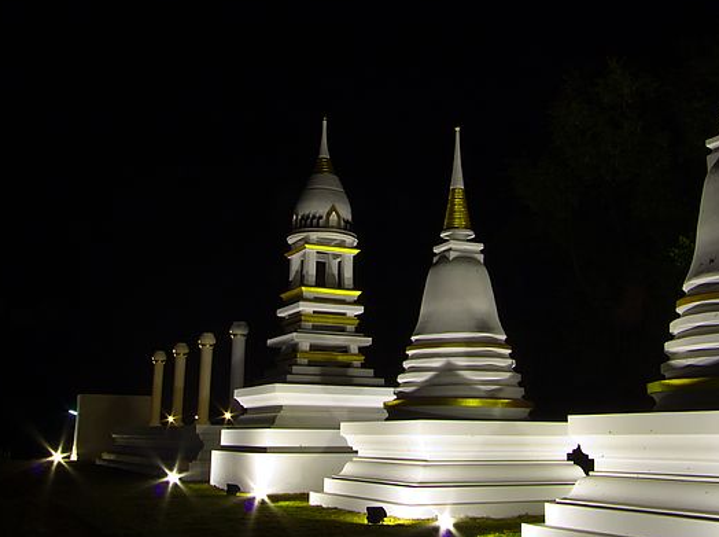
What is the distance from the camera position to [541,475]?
39.3ft

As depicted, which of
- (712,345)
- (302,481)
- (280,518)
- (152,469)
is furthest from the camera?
(152,469)

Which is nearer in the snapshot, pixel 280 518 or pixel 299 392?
pixel 280 518

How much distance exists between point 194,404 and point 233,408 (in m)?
15.4

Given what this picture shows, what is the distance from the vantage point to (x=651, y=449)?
7969 millimetres

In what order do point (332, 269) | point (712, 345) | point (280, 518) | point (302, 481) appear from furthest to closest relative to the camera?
point (332, 269)
point (302, 481)
point (280, 518)
point (712, 345)

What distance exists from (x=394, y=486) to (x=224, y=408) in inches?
680

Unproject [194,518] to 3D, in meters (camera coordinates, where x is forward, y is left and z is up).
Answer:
(11.29, 1.97, -3.00)

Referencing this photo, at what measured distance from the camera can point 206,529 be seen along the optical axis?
10091 millimetres

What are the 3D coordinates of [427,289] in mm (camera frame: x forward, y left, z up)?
(13563, -995, -304)

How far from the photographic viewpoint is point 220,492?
15865 millimetres

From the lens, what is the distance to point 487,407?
12.3 metres

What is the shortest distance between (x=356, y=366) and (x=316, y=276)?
1904 millimetres

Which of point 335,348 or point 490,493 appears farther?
point 335,348

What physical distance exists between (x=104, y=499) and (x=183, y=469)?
635 cm

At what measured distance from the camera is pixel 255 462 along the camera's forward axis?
15.1m

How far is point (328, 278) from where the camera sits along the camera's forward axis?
701 inches

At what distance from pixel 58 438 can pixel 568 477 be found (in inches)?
961

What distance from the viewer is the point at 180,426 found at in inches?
881

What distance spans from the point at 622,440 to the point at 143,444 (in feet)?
60.6

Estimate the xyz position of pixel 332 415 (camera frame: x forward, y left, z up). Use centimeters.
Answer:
(1602, 45, -253)

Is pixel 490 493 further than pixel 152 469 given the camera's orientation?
No

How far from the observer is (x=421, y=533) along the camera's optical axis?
9704mm
